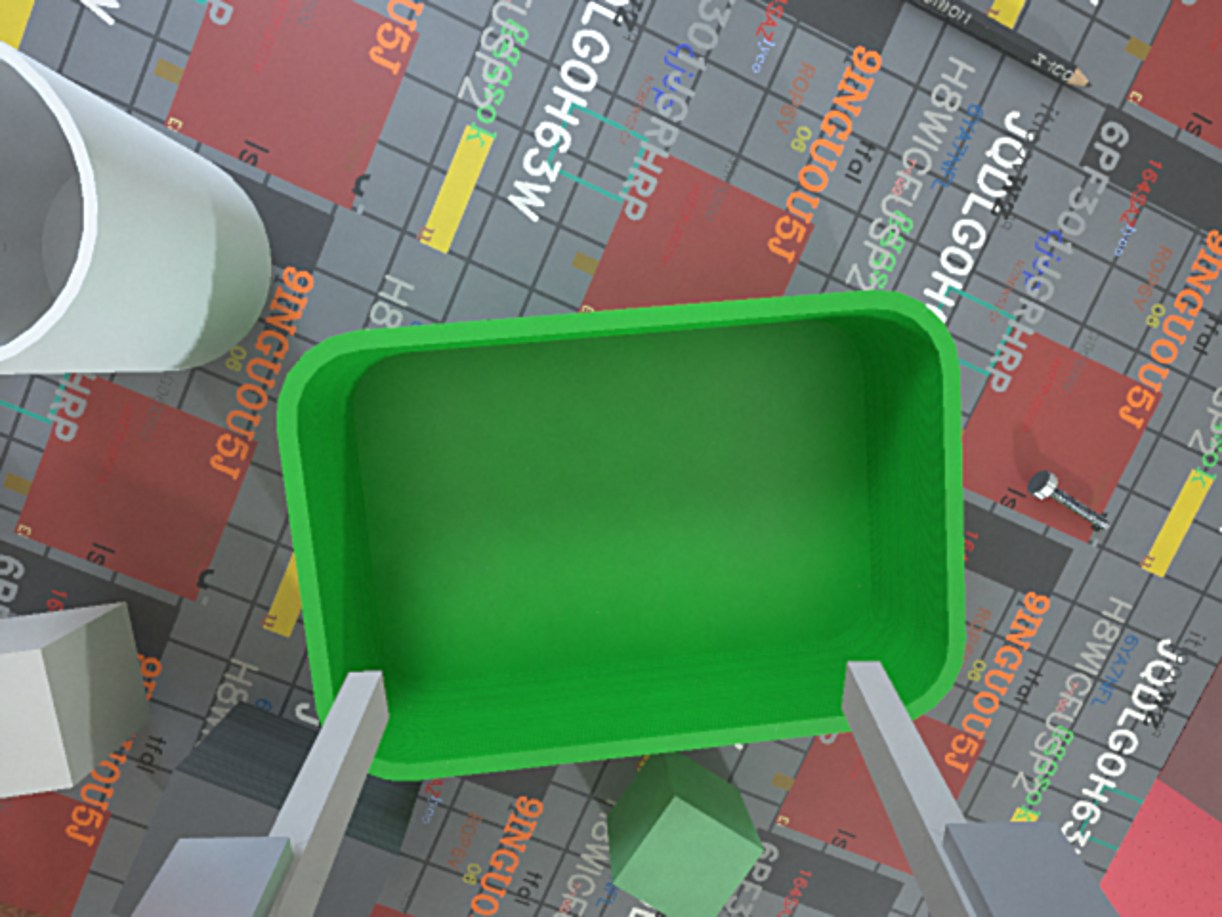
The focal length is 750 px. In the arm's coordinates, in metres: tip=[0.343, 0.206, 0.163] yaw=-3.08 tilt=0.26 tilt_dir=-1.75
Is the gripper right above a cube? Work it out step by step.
Cube: at (680, 837)
Where the gripper would land: (588, 529)
Gap right in the picture ≈ 0.032 m
Gap up in the picture ≈ -0.114 m
Picture right, in the arm's axes = (cos(yaw), sin(yaw)) = (cos(-3.08), sin(-3.08)) = (-0.998, -0.062)
Picture up, in the arm's axes = (-sin(yaw), cos(yaw)) = (0.062, -0.998)
Move = gap right * picture right + gap up * picture up = 0.032 * (-0.998, -0.062) + (-0.114) * (0.062, -0.998) = (-0.039, 0.112) m
Target = tip + move = (0.343, 0.206) + (-0.039, 0.112) = (0.304, 0.318) m
Length of the move = sqrt((-0.039)^2 + 0.112^2) = 0.119 m
Lined up (within 0.02 m)? 0.119 >= 0.02, so no
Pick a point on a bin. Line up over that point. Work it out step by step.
Bin: at (627, 524)
Where the gripper would land: (588, 529)
Gap right in the picture ≈ 0.017 m
Gap up in the picture ≈ 0.002 m
Picture right, in the arm's axes = (cos(yaw), sin(yaw)) = (cos(-3.08), sin(-3.08)) = (-0.998, -0.062)
Picture up, in the arm's axes = (-sin(yaw), cos(yaw)) = (0.062, -0.998)
Move = gap right * picture right + gap up * picture up = 0.017 * (-0.998, -0.062) + 0.002 * (0.062, -0.998) = (-0.017, -0.003) m
Target = tip + move = (0.343, 0.206) + (-0.017, -0.003) = (0.326, 0.203) m
Length of the move = sqrt((-0.017)^2 + (-0.003)^2) = 0.017 m
Already lined up (within 0.02 m)? 0.017 < 0.02, so yes
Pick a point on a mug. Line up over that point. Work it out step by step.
Mug: at (140, 247)
Where the gripper would land: (588, 529)
Gap right in the picture ≈ -0.123 m
Gap up in the picture ≈ 0.103 m
Picture right, in the arm's axes = (cos(yaw), sin(yaw)) = (cos(-3.08), sin(-3.08)) = (-0.998, -0.062)
Picture up, in the arm's axes = (-sin(yaw), cos(yaw)) = (0.062, -0.998)
Move = gap right * picture right + gap up * picture up = -0.123 * (-0.998, -0.062) + 0.103 * (0.062, -0.998) = (0.129, -0.095) m
Target = tip + move = (0.343, 0.206) + (0.129, -0.095) = (0.472, 0.111) m
Length of the move = sqrt(0.129^2 + (-0.095)^2) = 0.160 m
Already lined up (within 0.02 m)? 0.160 >= 0.02, so no
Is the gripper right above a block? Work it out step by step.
Block: at (251, 799)
Where the gripper would land: (588, 529)
Gap right in the picture ≈ -0.123 m
Gap up in the picture ≈ -0.083 m
Picture right, in the arm's axes = (cos(yaw), sin(yaw)) = (cos(-3.08), sin(-3.08)) = (-0.998, -0.062)
Picture up, in the arm's axes = (-sin(yaw), cos(yaw)) = (0.062, -0.998)
Move = gap right * picture right + gap up * picture up = -0.123 * (-0.998, -0.062) + (-0.083) * (0.062, -0.998) = (0.118, 0.090) m
Target = tip + move = (0.343, 0.206) + (0.118, 0.090) = (0.461, 0.296) m
Length of the move = sqrt(0.118^2 + 0.090^2) = 0.148 m
Lined up (within 0.02 m)? 0.148 >= 0.02, so no
